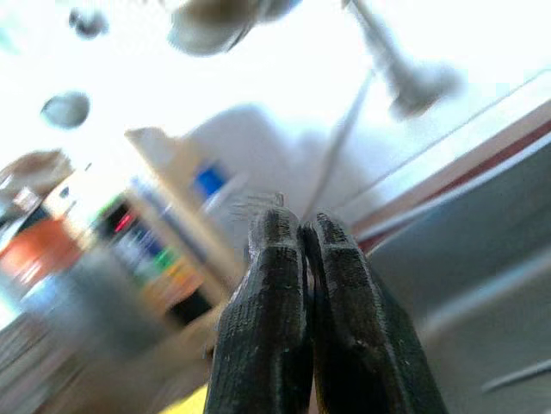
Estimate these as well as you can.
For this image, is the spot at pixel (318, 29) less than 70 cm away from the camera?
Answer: yes
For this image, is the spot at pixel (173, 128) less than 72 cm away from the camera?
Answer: yes
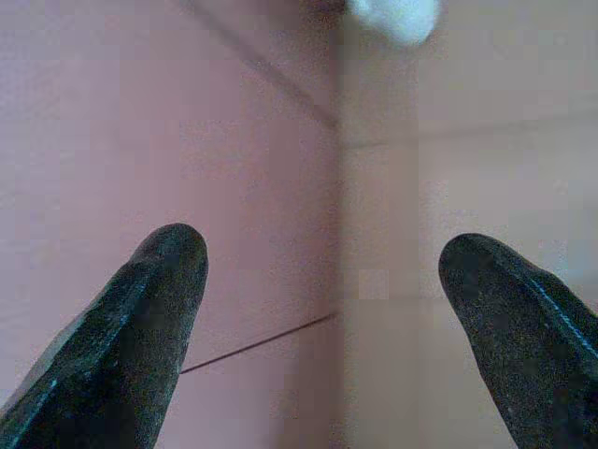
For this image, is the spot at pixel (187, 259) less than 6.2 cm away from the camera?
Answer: no
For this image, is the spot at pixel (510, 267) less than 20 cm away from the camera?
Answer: yes
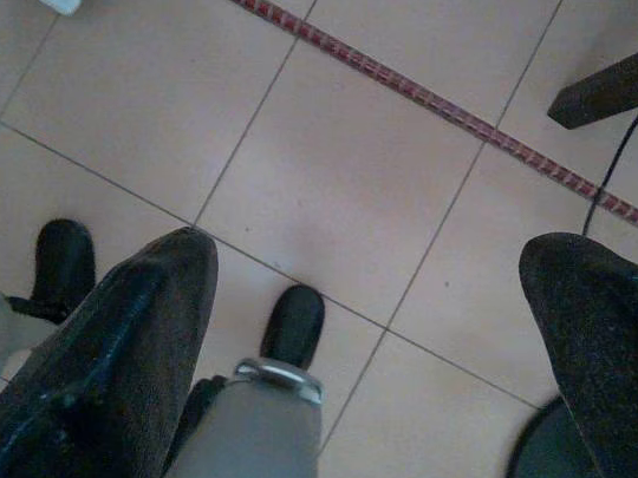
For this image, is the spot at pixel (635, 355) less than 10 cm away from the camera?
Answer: yes
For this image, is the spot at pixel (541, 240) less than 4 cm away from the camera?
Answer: no
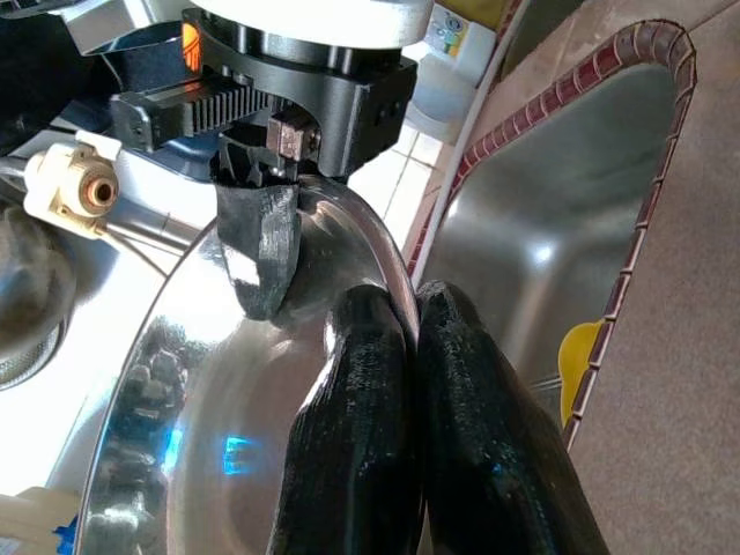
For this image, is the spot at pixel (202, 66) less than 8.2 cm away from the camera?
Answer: no
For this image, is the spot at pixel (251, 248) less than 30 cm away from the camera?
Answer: yes
